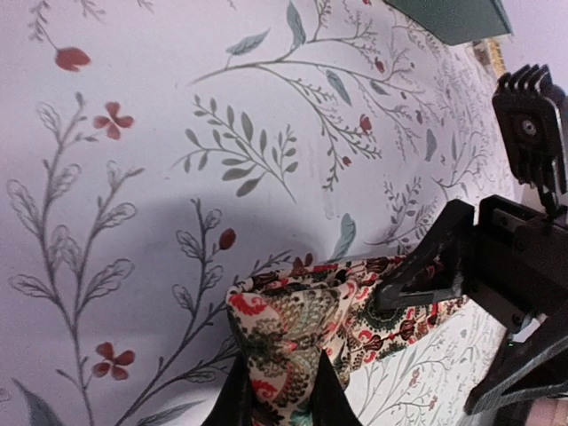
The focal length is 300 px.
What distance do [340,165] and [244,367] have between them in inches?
4.09

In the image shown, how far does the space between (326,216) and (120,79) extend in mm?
101

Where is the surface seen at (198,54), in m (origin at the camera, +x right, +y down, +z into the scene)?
(-0.031, -0.058, 0.101)

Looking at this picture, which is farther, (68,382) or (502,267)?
(502,267)

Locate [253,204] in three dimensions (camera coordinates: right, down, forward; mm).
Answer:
(-11, -2, 113)

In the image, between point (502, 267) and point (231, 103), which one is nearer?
point (231, 103)

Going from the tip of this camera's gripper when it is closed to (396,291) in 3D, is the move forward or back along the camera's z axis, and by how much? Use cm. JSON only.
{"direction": "forward", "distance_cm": 5.5}

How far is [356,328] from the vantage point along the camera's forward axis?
0.140 metres

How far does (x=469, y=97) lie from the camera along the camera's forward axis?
1.046 ft

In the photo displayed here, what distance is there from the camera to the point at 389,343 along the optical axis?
6.19 inches

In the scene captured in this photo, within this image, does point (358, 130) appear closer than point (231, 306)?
No

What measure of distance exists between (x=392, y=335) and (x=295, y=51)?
0.533ft

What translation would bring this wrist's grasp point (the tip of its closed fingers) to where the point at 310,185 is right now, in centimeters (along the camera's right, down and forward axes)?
(1.2, -6.2, 3.8)

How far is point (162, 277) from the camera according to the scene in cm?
9.0

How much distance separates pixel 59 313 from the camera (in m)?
0.068

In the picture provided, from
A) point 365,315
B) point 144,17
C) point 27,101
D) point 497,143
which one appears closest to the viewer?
point 27,101

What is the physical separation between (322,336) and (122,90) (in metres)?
0.096

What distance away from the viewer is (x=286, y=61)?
0.127 metres

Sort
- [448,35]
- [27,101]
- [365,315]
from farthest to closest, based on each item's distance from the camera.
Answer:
1. [448,35]
2. [365,315]
3. [27,101]

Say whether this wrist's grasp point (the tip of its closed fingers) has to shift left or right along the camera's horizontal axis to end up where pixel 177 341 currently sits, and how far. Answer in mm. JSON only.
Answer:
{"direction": "left", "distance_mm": 35}

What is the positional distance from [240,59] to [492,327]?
48.4 cm

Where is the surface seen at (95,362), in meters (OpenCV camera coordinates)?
(-0.057, 0.047, 0.073)

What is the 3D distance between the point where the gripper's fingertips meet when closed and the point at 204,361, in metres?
0.028

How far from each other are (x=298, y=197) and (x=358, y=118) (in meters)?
0.064

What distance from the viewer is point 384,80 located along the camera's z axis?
0.589 ft

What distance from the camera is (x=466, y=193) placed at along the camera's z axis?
0.885 feet

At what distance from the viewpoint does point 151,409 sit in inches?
3.21
